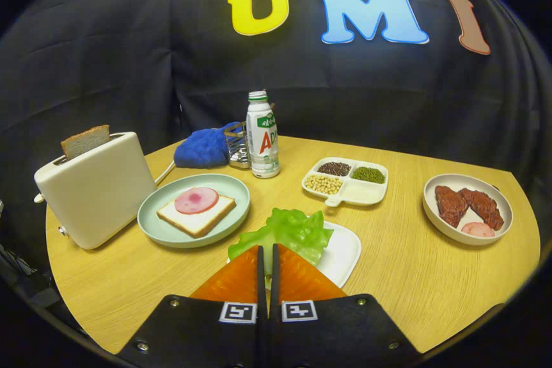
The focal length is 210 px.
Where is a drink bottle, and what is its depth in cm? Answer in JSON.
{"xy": [261, 135], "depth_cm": 42.4}
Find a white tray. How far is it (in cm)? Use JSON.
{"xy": [341, 255], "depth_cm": 23.7}
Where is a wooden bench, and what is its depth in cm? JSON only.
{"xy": [411, 271], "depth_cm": 19.0}
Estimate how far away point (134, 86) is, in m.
0.860
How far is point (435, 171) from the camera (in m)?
0.399
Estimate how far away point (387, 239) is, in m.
0.258
